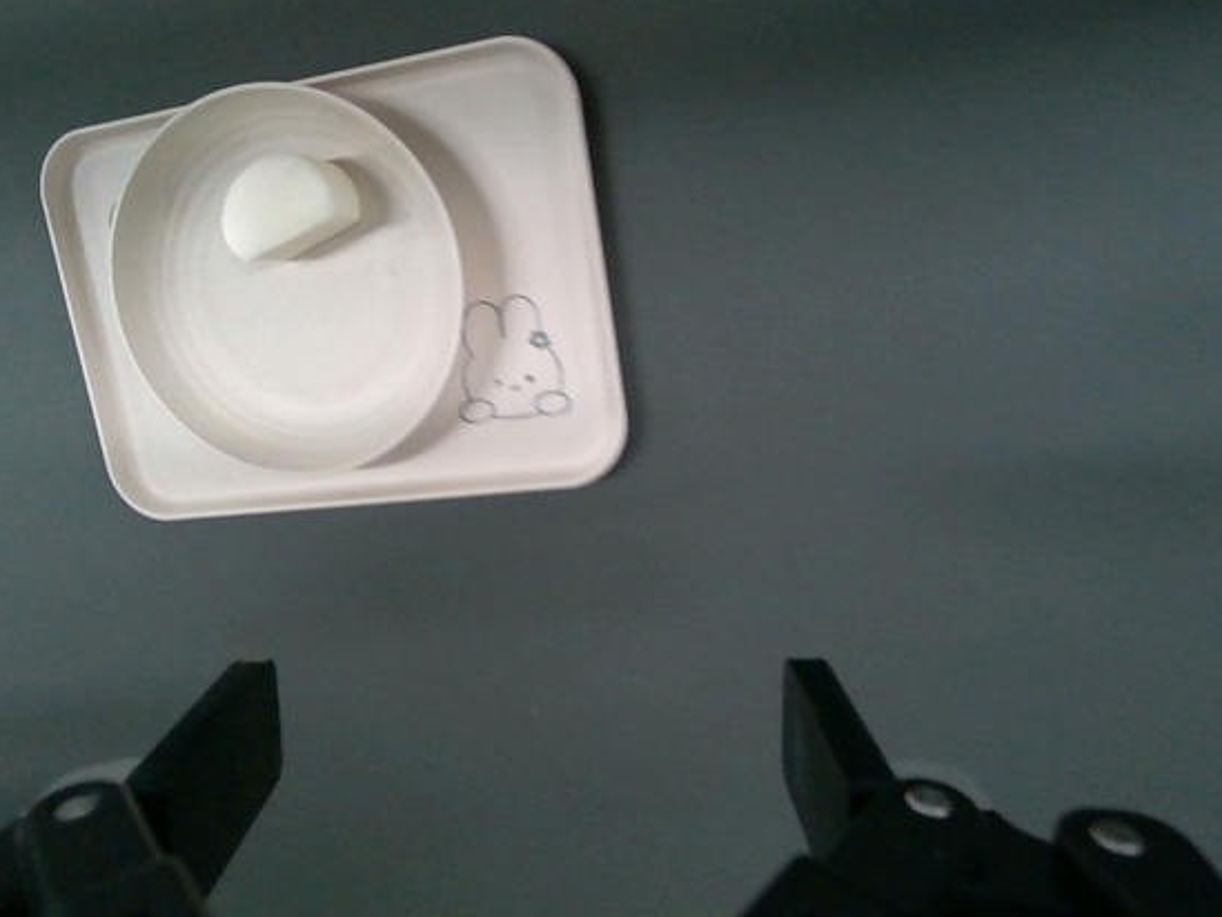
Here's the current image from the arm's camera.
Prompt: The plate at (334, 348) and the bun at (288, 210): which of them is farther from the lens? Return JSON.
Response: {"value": "plate"}

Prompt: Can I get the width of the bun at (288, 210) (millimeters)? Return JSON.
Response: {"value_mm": 61}

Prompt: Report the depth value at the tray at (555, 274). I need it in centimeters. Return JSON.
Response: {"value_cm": 42.2}

